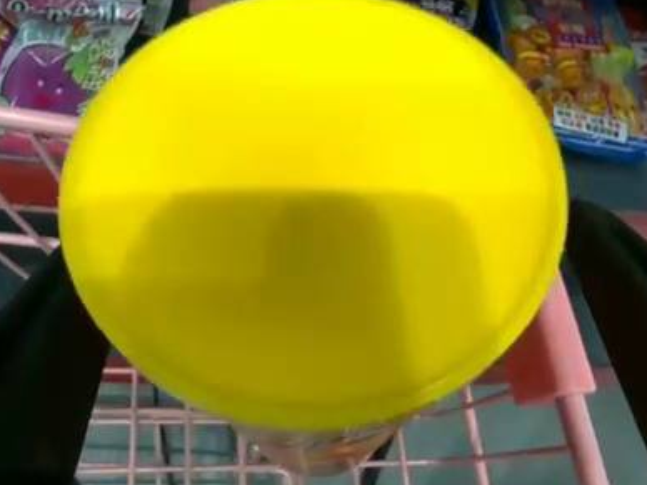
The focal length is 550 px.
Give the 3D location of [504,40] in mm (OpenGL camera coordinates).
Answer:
(166, 185, -493)

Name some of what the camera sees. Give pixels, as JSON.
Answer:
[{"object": "yellow lid", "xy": [314, 204]}]

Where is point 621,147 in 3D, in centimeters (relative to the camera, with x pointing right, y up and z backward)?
(25.9, 8.3, -46.9)

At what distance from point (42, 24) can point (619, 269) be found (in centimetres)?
42.6

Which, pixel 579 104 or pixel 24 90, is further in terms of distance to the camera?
pixel 579 104

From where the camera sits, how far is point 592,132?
0.466 meters

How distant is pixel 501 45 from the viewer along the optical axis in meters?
0.496

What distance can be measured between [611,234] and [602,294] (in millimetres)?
13

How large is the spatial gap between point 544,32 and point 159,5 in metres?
0.352

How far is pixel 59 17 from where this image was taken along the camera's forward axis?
15.77 inches

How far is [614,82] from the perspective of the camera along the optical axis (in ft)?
1.647

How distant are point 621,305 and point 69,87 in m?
0.382

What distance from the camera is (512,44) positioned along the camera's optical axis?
1.615ft

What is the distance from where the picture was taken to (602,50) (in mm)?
519

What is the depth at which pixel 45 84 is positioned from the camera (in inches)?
14.80

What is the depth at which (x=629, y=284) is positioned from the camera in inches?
4.02
